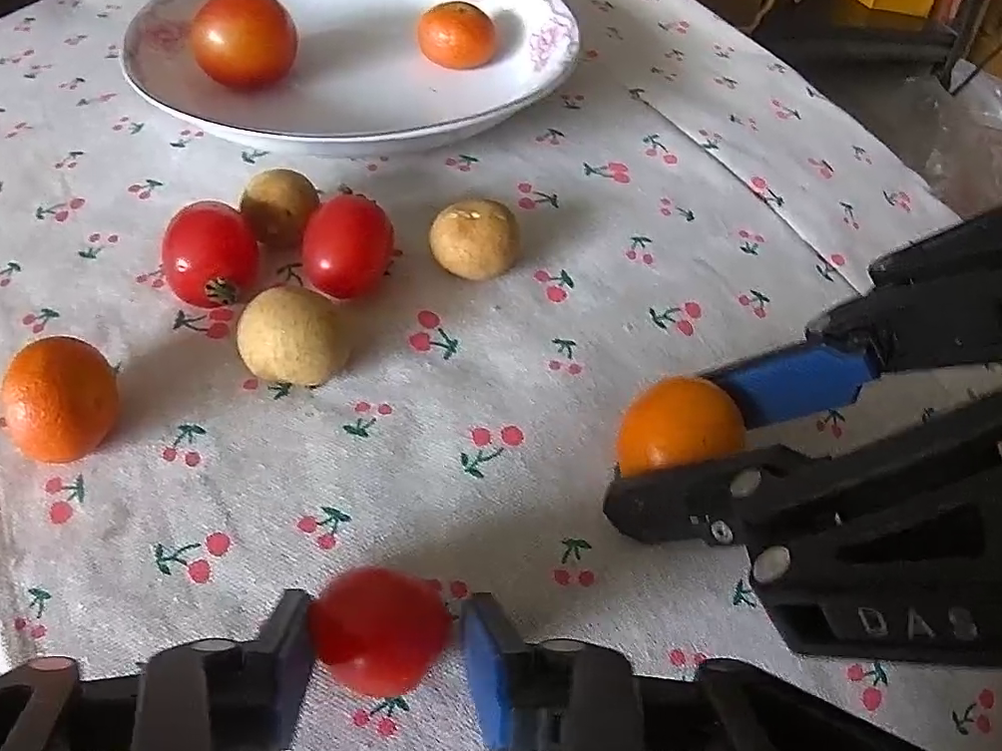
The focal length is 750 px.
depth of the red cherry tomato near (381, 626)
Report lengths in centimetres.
13.9
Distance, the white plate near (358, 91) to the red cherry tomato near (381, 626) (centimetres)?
22.1
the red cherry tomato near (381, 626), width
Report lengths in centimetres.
2.6
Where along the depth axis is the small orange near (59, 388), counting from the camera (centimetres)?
17.0
